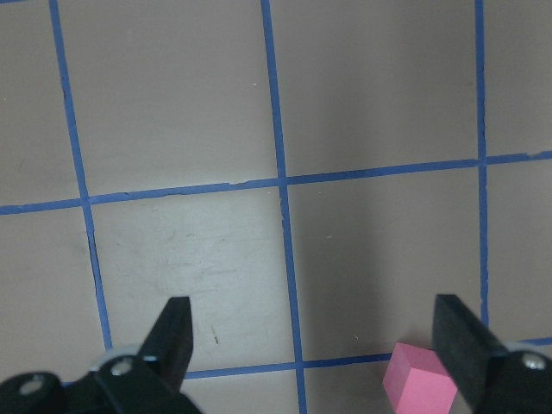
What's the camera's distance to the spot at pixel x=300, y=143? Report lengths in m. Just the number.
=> 0.478
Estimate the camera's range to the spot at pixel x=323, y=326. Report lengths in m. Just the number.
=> 0.512
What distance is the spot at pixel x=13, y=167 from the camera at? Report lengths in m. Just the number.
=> 0.479
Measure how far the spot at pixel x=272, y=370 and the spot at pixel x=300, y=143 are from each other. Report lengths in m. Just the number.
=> 0.291
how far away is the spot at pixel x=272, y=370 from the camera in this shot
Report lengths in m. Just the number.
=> 0.520
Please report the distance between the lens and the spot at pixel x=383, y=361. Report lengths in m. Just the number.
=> 0.519
